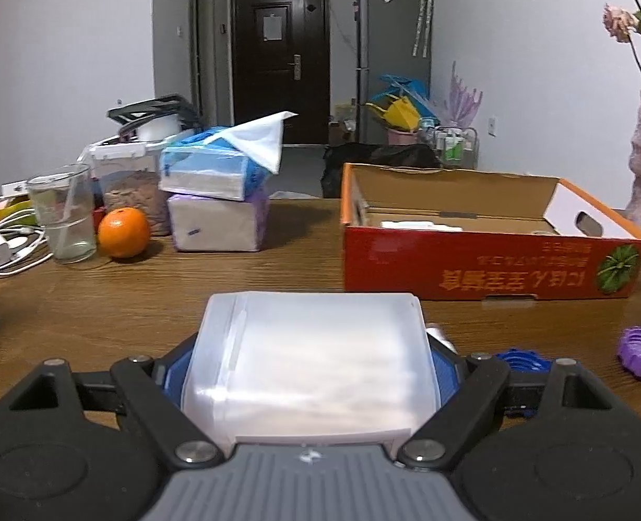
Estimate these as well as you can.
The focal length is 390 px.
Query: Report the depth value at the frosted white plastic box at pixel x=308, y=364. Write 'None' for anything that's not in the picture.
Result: 0.12 m
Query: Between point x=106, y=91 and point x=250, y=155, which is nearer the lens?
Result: point x=250, y=155
